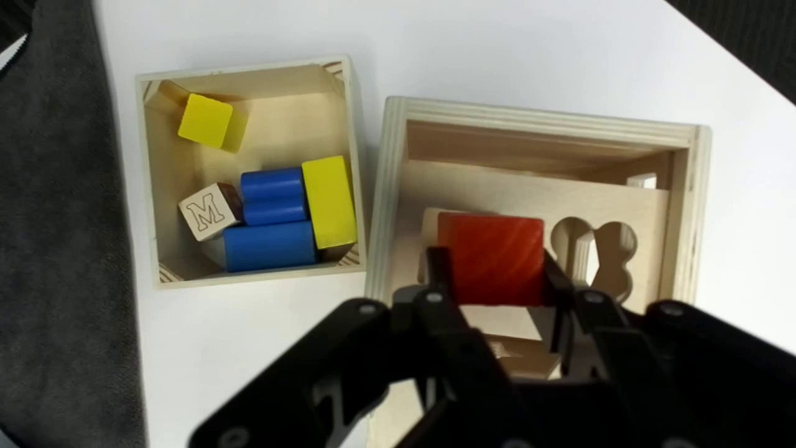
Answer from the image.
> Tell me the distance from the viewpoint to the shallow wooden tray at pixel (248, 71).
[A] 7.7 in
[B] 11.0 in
B
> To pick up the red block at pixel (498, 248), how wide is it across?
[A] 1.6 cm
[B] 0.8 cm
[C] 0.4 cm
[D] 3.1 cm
D
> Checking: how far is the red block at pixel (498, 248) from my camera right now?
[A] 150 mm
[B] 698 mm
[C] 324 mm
A
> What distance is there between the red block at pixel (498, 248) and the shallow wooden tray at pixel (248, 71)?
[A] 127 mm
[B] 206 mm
B
